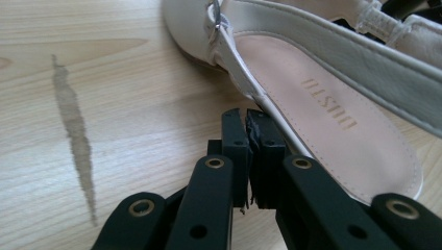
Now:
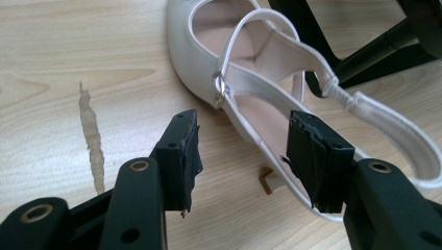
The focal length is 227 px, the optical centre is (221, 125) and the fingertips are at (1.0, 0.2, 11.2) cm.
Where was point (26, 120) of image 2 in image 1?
out of view
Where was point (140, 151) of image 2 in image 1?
[137, 137]
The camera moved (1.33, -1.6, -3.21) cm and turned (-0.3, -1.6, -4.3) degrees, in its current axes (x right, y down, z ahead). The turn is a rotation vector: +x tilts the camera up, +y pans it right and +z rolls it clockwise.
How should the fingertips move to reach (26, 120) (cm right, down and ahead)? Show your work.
In image 1: out of view, so can't triangulate
Depth ≈ 14.3 cm
Right of the camera = (x − centre x) × depth ÷ focal length = (26 − 221) × 14.3 ÷ 227 = -12.3 cm
Down from the camera = (y − centre y) × depth ÷ focal length = (120 − 125) × 14.3 ÷ 227 = -0.3 cm
Offset = (right, down, depth) − fingertips = (-12.3, -0.3, 14.3) − (1.0, 0.2, 11.2) = (-13.3, -0.5, 3.1) cm
Would closing now pinch that exact spot? no
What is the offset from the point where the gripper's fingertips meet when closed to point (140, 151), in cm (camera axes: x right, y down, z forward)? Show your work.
In image 1: (137, 137)
Lens distortion: small
With the camera's turn undone = (137, 137) rotated by (0.3, 1.6, 4.3) degrees = (144, 130)
Shift in y = 130 − 151 = -21 px
Pixels from centre = 130 − 125 = 5 px
Depth = (focal length × move down − pixels from centre × move ahead) ÷ shift = (227 × (-1.6) − 5 × (-3.21)) ÷ (-21) = (-363.2 − (-16.05)) ÷ (-21) = -347.15 ÷ (-21) = 16.5 cm
Right of the camera = (x − centre x) × depth ÷ focal length = (140 − 221) × 16.5 ÷ 227 = -5.9 cm
Down from the camera = (y − centre y) × depth ÷ focal length = (151 − 125) × 16.5 ÷ 227 = 1.9 cm
Offset = (right, down, depth) − fingertips = (-5.9, 1.9, 16.5) − (1.0, 0.2, 11.2) = (-6.9, 1.7, 5.3) cm
Would closing now pinch that exact spot? no
